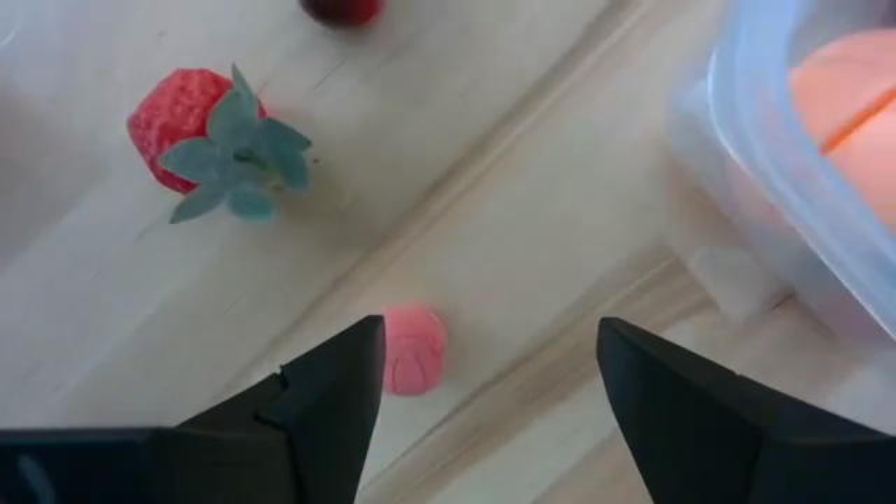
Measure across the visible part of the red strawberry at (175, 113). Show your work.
Real size ~ 2.7 cm
Edge pixels: (154, 174), (192, 68)
Apparent size = sqrt((192 - 154)**2 + (174 - 68)**2) = 113 px
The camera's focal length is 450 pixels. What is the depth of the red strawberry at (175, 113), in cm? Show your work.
Depth = focal length * real size / apparent size = 450 * 2.7 / 113 = 10.8 cm
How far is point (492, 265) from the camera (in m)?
0.14
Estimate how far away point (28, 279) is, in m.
0.13
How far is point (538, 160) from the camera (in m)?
0.14
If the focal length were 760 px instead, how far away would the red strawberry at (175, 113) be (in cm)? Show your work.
Depth = focal length * real size / apparent size = 760 * 2.7 / 113 = 18.2 cm
